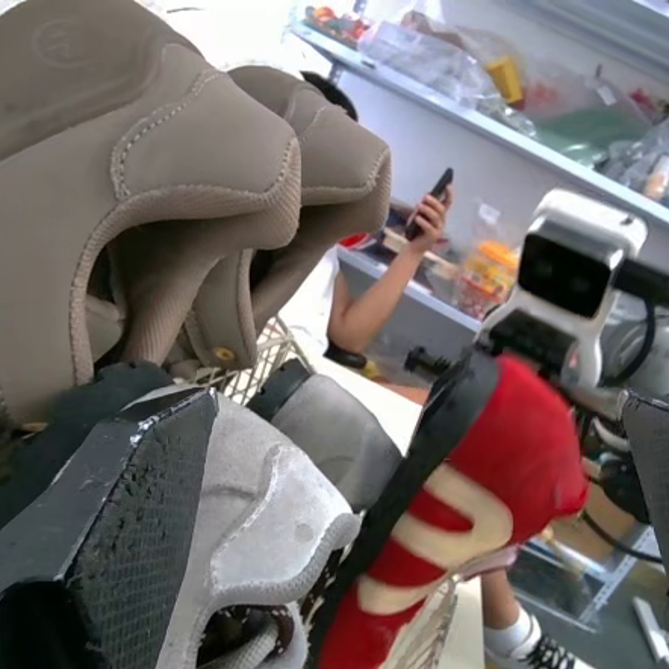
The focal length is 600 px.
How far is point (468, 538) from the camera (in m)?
0.20
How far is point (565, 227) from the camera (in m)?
0.25
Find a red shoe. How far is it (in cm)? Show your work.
Position in the image: (491, 468)
Edges: (324, 593), (564, 401)
Size in the image = sqrt((564 - 324)^2 + (593 - 401)^2) = 307 px
Real size: about 10.7 cm
Distance = focal length * real size / size in the image = 600 * 10.7 / 307 = 20.9 cm
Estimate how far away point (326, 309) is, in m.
1.20
